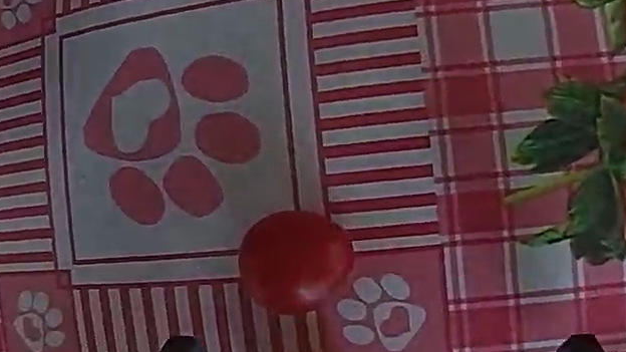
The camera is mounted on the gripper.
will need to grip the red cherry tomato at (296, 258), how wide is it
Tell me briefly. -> Maybe 24 millimetres.
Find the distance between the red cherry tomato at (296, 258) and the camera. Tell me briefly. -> 126 millimetres or so.
